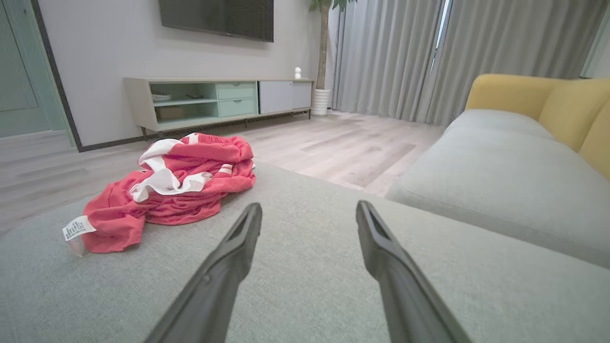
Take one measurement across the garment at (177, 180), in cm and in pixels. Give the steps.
Physical size ≈ 26.9 cm
Edge pixels: (87, 216), (252, 152)
Size in the image = √((252 - 87)² + (216 - 152)²) = 177 px
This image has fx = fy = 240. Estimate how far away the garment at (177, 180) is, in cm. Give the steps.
Depth = focal length × physical size / size in the image = 240 × 26.9 / 177 = 36.5 cm
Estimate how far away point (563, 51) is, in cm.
230.5
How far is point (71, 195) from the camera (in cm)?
117.7
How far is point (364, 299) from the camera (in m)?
0.23
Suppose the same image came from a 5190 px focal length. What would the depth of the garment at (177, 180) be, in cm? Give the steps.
Depth = focal length × physical size / size in the image = 5190 × 26.9 / 177 = 788.8 cm
